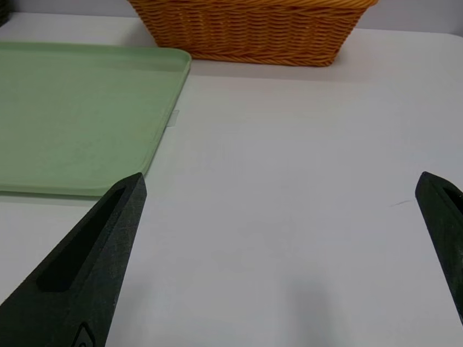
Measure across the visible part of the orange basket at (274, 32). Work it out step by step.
Actual span ≈ 23.6 cm
Opposite edges: (150, 33), (349, 33)
Apparent span = 349 − 150 = 199 px
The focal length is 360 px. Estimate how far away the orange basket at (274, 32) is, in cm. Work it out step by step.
Depth = focal length × actual span / apparent span = 360 × 23.6 / 199 = 42.7 cm
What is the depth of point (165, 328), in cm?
19.2
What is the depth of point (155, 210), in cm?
25.6
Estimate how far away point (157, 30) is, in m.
0.424
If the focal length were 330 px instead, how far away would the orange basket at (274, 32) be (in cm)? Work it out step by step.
Depth = focal length × actual span / apparent span = 330 × 23.6 / 199 = 39.1 cm
